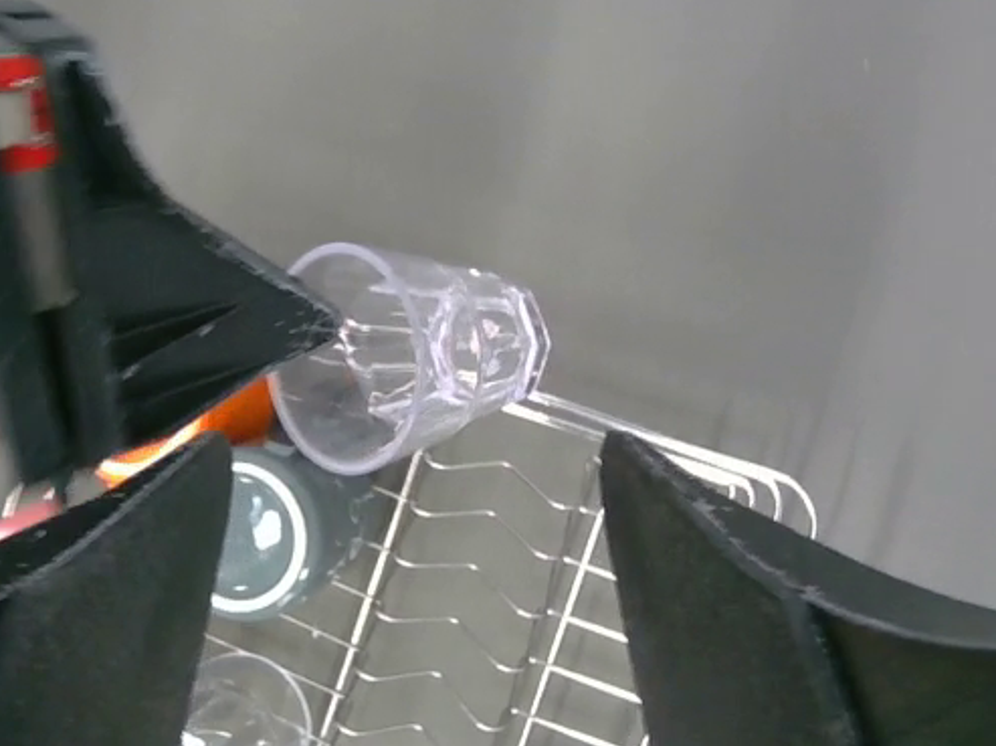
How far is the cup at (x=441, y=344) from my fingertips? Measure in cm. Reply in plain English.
The Euclidean distance from the gripper fingertips to the cup at (x=441, y=344) is 8.0 cm.
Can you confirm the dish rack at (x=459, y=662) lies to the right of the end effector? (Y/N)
Y
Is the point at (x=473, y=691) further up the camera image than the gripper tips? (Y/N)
N.
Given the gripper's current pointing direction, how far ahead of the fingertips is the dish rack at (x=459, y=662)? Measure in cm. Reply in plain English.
Along where the gripper points, the separation between its tips and the dish rack at (x=459, y=662) is 7.5 cm.
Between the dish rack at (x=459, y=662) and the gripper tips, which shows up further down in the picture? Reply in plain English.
In the picture, the dish rack at (x=459, y=662) appears further down.
